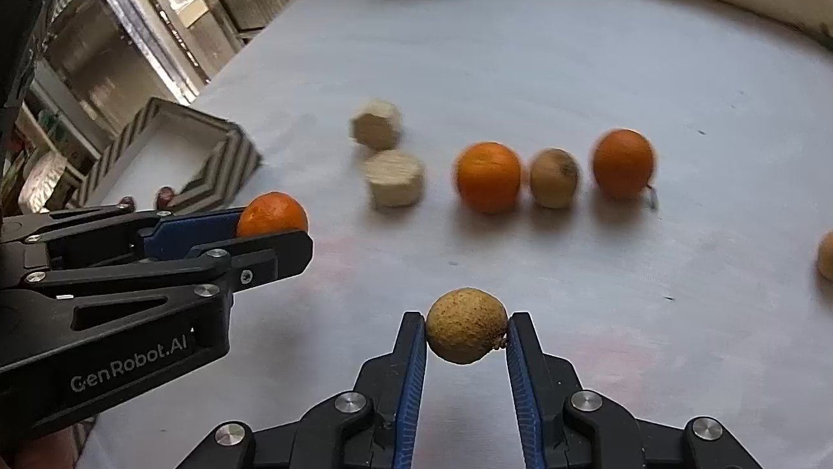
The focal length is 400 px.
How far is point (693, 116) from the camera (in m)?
0.198
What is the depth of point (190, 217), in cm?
13.9
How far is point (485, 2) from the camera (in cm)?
31.0
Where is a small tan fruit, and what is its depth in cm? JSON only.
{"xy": [467, 326], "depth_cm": 11.2}
